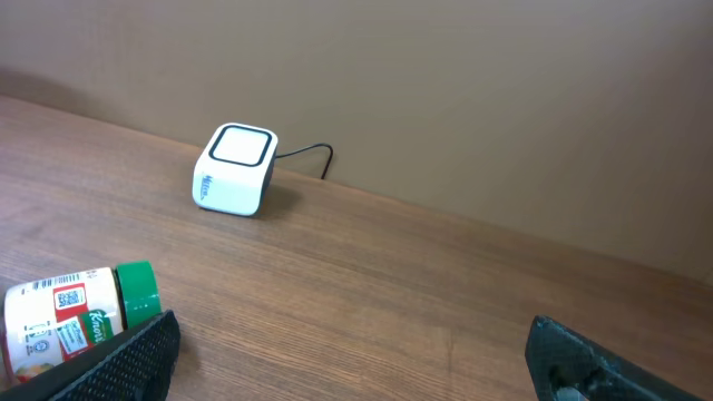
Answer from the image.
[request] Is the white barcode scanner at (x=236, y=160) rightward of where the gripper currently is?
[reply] no
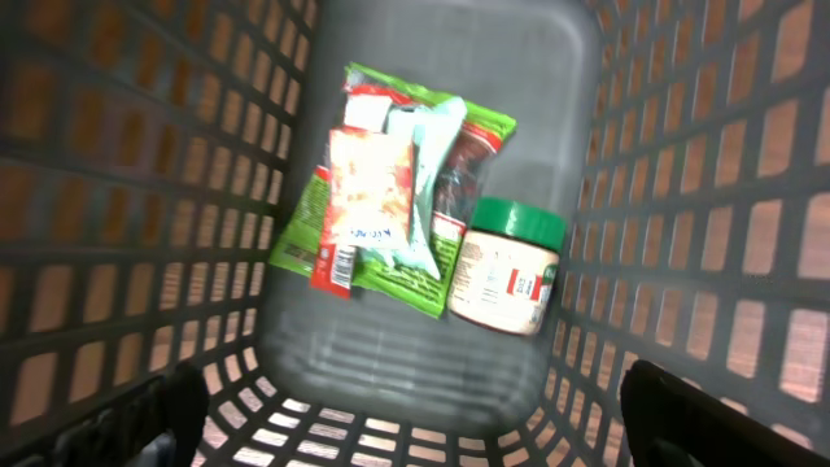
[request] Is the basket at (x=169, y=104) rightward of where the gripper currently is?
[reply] no
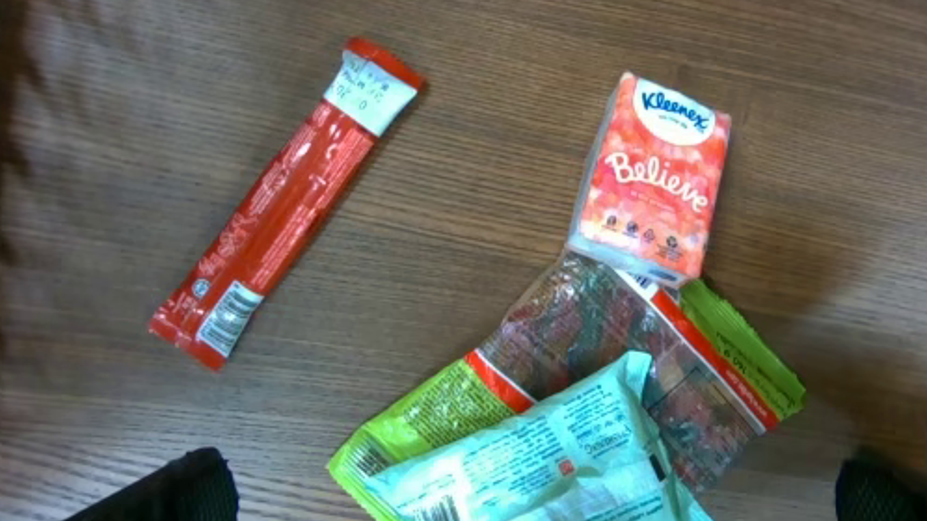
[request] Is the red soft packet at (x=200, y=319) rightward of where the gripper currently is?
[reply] no
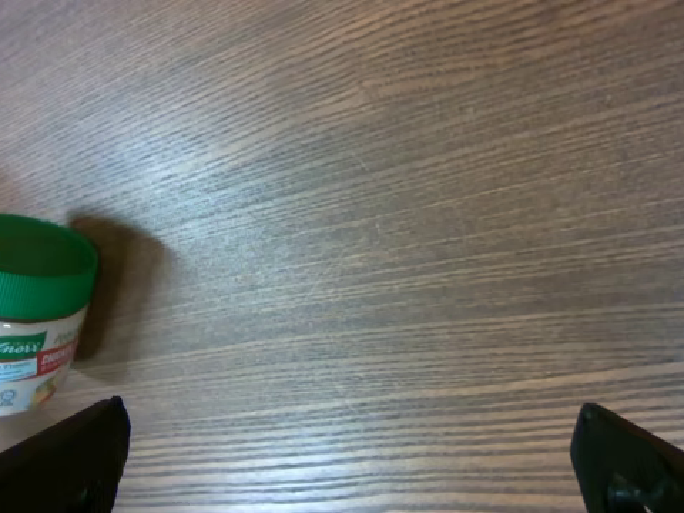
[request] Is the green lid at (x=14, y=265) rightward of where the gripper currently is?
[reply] no
